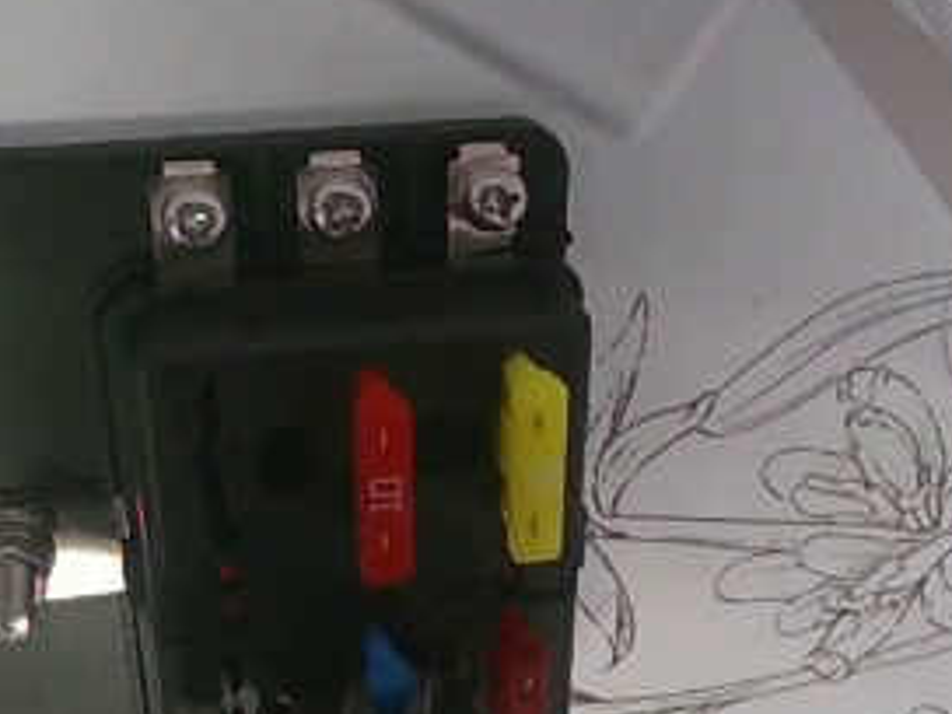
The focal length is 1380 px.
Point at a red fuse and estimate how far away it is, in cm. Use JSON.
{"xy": [383, 414], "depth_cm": 13.1}
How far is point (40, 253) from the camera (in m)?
0.138
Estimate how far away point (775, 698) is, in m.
0.193
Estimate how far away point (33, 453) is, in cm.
14.8
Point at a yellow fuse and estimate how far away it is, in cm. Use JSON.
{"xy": [533, 425], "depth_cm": 13.4}
